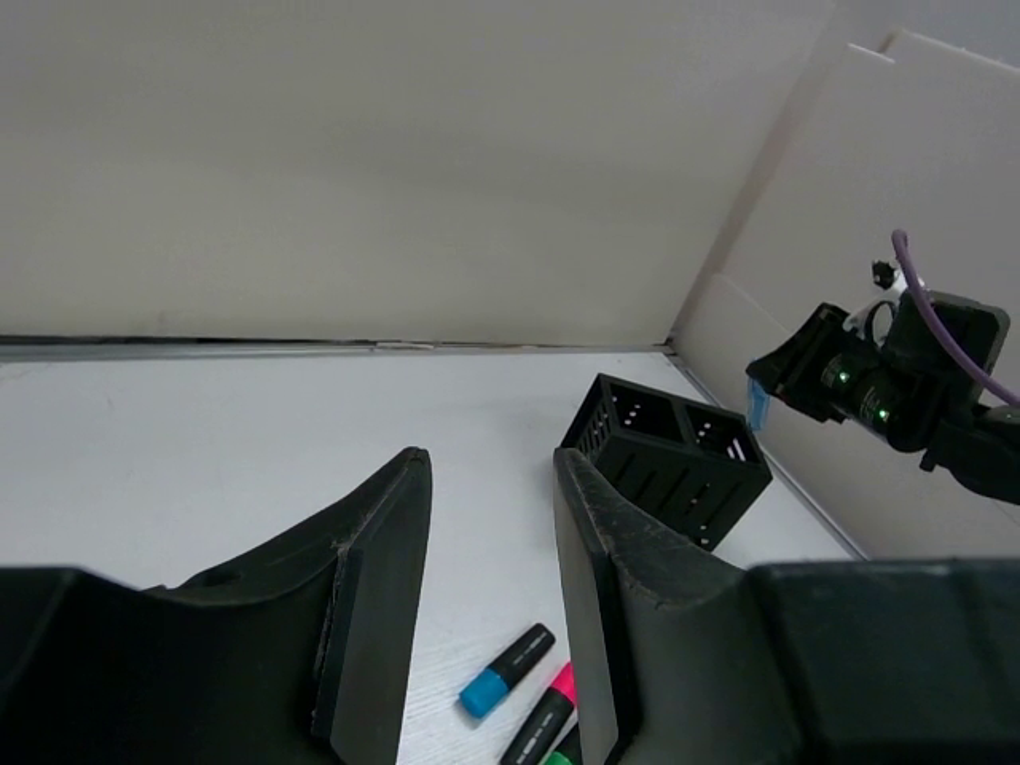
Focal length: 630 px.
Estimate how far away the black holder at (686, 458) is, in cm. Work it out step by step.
True span ≈ 20.8 cm
Opposite edges: (587, 396), (752, 501)
Apparent span = √((752 - 587)² + (501 - 396)²) = 196 px
Distance = focal length · true span / apparent span = 630 · 20.8 / 196 = 66.9 cm
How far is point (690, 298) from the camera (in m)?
1.081
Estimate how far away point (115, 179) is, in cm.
57.0
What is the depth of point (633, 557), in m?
0.081
